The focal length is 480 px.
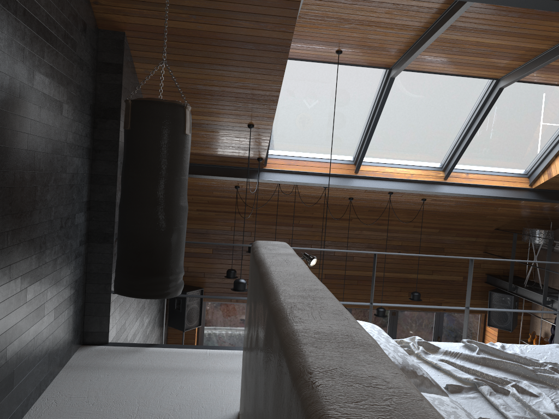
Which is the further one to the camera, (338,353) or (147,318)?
(147,318)

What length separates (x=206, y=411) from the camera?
3069 mm

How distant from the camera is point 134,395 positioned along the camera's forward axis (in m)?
3.22

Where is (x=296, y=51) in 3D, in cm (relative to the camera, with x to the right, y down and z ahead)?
(18, -169, 520)

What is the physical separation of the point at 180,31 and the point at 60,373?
279cm

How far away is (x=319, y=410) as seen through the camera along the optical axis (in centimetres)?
79

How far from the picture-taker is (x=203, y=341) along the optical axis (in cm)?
936

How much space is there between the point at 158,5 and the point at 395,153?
13.4ft

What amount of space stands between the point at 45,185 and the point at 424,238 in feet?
24.7

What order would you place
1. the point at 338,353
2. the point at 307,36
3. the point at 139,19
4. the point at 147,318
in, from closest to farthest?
the point at 338,353
the point at 139,19
the point at 307,36
the point at 147,318

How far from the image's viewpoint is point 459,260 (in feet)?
30.5

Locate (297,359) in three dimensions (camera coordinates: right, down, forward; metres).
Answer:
(0.04, 0.32, 1.03)

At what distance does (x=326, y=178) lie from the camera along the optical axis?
6.74 m

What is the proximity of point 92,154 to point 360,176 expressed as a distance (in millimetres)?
3858

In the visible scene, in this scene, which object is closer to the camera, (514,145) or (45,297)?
(45,297)

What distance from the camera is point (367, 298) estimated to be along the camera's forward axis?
9.17 meters

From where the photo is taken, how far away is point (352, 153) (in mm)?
6778

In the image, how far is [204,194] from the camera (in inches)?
303

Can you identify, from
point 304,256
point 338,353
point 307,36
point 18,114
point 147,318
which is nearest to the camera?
point 338,353

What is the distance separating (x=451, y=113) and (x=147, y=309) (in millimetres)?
4629

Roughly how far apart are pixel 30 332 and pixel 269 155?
4336mm

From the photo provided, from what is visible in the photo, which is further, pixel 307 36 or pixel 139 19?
pixel 307 36

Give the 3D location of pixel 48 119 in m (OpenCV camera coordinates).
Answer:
(-1.40, -0.54, 2.94)
